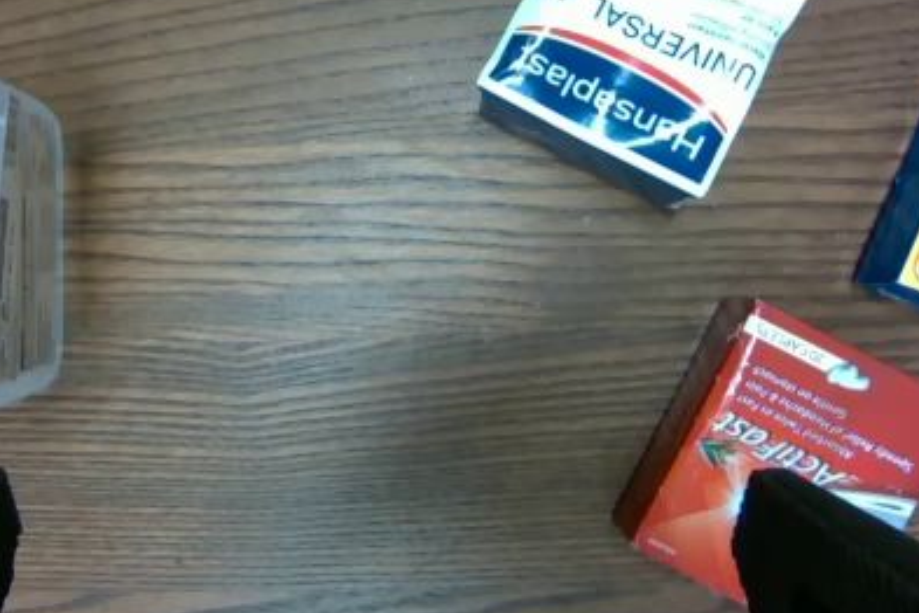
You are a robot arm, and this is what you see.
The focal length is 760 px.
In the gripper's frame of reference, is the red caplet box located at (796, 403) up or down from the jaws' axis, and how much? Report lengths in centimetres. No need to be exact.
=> Down 7 centimetres.
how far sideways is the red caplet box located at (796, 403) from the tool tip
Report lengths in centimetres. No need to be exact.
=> Right 13 centimetres.
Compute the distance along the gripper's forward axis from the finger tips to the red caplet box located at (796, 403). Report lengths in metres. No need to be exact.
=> About 0.12 metres.
